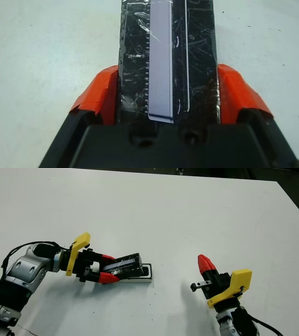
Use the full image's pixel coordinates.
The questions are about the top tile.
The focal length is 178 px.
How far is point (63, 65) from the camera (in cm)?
12.9
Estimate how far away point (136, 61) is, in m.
0.11
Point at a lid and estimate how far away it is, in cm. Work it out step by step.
Position in the image: (166, 44)
Endpoints: (120, 40), (214, 44)
Size in the image = sqrt((214 - 120)^2 + (44 - 40)^2) = 94 px
Real size ≈ 6.0 cm
Distance from the camera = focal length * real size / size in the image = 178 * 6.0 / 94 = 11.4 cm
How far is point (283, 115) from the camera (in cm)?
13.8
